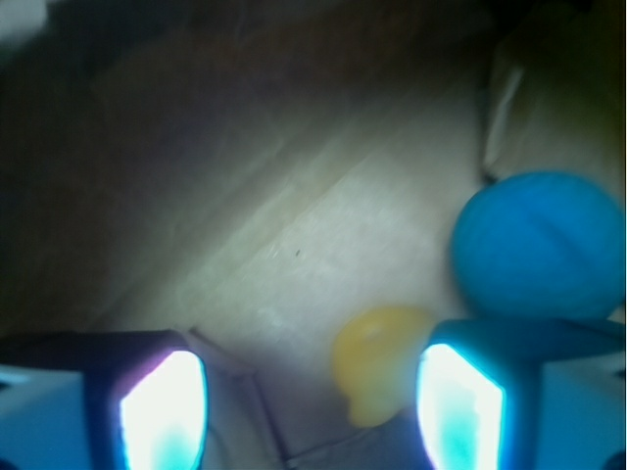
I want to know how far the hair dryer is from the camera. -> not in view
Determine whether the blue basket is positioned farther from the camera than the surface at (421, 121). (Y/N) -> no blue basket in view
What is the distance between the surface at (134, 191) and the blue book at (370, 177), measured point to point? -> not visible
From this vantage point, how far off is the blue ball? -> 6.7 centimetres
